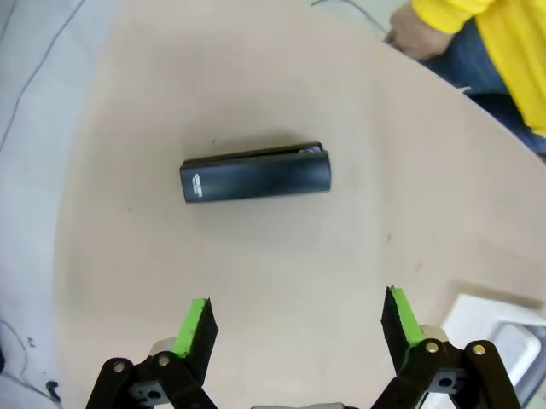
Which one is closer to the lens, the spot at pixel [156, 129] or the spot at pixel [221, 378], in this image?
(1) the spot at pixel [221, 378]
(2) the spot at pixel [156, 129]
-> 2
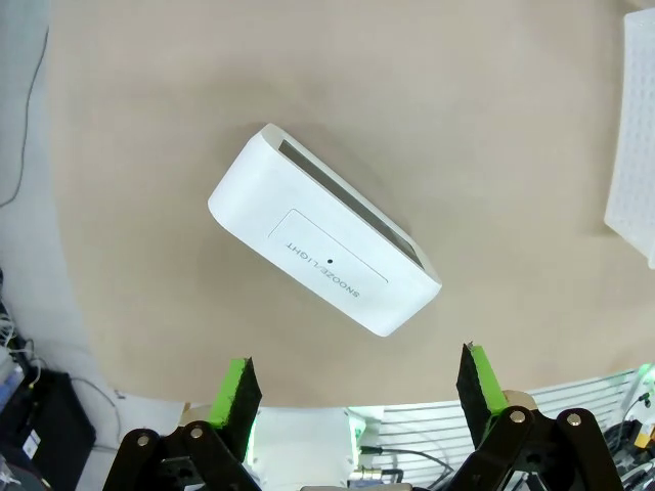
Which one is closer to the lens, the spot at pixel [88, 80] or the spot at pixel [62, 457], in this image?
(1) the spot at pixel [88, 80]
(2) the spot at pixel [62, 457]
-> 1
